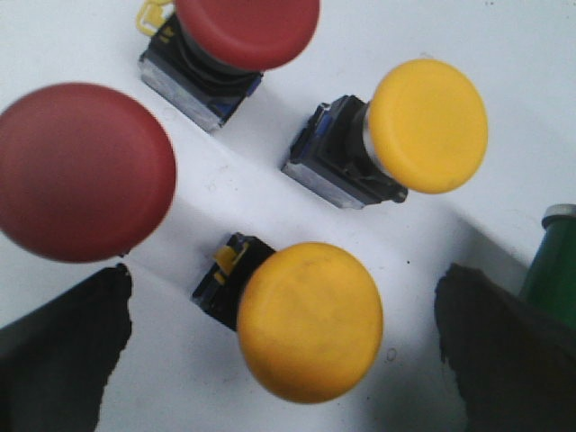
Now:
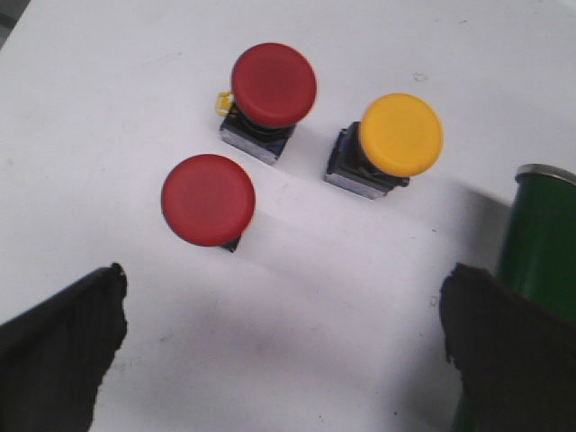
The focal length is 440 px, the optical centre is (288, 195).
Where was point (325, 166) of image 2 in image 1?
[286, 152]
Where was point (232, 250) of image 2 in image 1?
[123, 254]
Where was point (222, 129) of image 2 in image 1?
[144, 59]
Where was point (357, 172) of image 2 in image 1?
[339, 169]
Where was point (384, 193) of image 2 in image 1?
[363, 205]
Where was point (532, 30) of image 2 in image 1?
[557, 36]
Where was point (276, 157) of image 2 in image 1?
[221, 122]
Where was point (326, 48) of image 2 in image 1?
out of view
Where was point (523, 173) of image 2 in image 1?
[559, 215]
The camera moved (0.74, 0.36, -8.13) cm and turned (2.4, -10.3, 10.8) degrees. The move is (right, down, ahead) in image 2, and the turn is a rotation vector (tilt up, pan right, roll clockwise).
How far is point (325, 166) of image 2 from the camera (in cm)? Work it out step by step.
Match in image 1: (286, 152)
Lens distortion: small
Without the rotation = (286, 152) rotated by (-2.4, 10.3, -10.8) degrees = (359, 164)
Shift in x = 359 − 325 = 34 px
Pixels from centre = 359 − 288 = 71 px
Depth = (focal length × move right − pixels from centre × move ahead) ÷ shift = (440 × 0.74 − 71 × (-8.13)) ÷ 34 = (325.6 − (-577.23)) ÷ 34 = 902.83 ÷ 34 = 26.6 cm
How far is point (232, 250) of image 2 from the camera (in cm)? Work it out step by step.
Match in image 1: (123, 254)
Lens distortion: small
Without the rotation = (123, 254) rotated by (-2.4, 10.3, -10.8) degrees = (222, 291)
Shift in y = 291 − 250 = 41 px
Pixels from centre = 291 − 195 = 96 px
Depth = (focal length × move down − pixels from centre × move ahead) ÷ shift = (440 × 0.36 − 96 × (-8.13)) ÷ 41 = (158.4 − (-780.48)) ÷ 41 = 938.88 ÷ 41 = 22.9 cm
